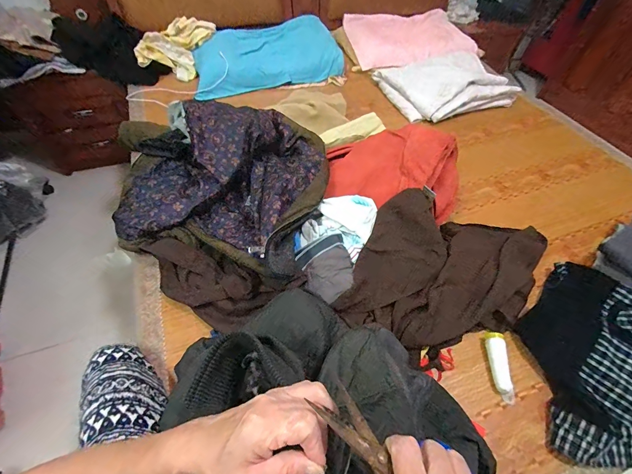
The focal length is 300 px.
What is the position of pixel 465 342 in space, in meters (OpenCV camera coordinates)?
(0.342, 0.242, 0.693)

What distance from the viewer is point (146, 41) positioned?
4.126 ft

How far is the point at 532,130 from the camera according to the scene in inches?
48.61

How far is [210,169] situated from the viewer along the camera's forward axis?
78.9 cm

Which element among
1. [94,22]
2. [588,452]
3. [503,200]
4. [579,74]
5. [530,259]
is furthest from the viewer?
[579,74]

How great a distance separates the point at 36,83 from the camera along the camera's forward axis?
117.8cm

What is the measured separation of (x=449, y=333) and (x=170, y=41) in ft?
5.04

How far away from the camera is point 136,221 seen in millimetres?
745

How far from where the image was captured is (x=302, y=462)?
0.24m

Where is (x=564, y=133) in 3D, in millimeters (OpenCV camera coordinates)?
(1015, -421, 1231)

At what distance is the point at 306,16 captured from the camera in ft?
5.11

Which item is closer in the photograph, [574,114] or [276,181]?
[276,181]

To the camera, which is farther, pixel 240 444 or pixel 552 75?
pixel 552 75

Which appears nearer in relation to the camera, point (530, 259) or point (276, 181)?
point (276, 181)

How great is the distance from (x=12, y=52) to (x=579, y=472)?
192.6 centimetres

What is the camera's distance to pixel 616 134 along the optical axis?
179.4 centimetres

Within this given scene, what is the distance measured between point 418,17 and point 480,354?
1.78 meters

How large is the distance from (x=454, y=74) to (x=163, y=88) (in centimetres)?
123.9

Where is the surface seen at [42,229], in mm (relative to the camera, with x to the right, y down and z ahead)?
(-1396, -37, 1541)

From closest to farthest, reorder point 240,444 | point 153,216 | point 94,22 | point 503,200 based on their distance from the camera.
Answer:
point 240,444 → point 153,216 → point 503,200 → point 94,22

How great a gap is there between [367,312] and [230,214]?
436mm

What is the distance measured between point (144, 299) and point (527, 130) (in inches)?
58.74

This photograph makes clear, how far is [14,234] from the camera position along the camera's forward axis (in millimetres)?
1252
